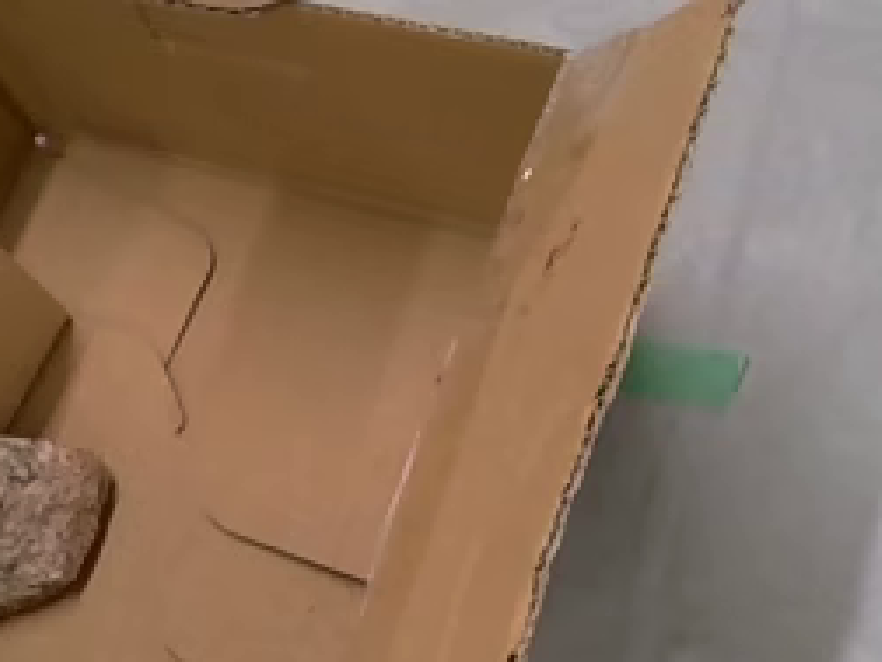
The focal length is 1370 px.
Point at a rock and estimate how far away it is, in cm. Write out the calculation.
Location: (33, 513)
Endpoints: (6, 615), (52, 442)
Span in pixels = sqrt((52 - 6)^2 + (615 - 442)^2) = 179 px
Actual span: about 5.8 cm
Depth = focal length * actual span / span in pixels = 1370 * 5.8 / 179 = 44.4 cm
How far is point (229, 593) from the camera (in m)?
0.436
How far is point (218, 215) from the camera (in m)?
0.484
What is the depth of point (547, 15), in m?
0.482
